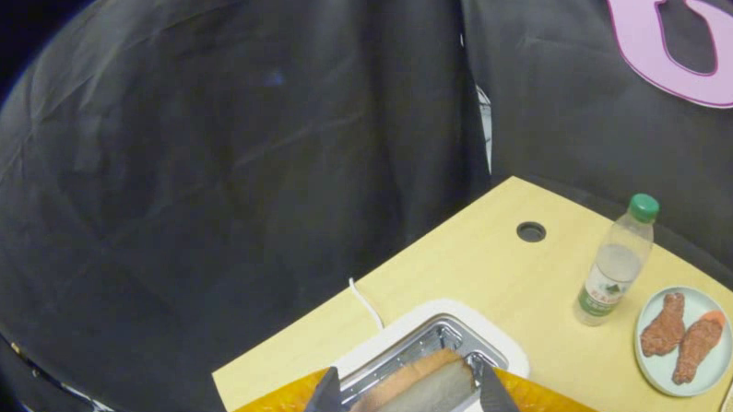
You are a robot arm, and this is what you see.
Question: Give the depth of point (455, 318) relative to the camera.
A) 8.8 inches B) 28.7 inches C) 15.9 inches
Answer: A) 8.8 inches

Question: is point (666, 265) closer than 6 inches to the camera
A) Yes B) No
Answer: B) No

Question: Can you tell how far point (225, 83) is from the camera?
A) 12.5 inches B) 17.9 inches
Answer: B) 17.9 inches

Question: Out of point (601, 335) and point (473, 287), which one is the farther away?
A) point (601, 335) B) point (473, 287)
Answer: B) point (473, 287)

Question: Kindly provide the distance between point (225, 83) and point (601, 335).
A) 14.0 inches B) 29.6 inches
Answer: B) 29.6 inches

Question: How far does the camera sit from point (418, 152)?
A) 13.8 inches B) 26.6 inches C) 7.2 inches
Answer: B) 26.6 inches

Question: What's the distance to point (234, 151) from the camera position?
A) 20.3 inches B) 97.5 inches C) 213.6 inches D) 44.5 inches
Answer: A) 20.3 inches

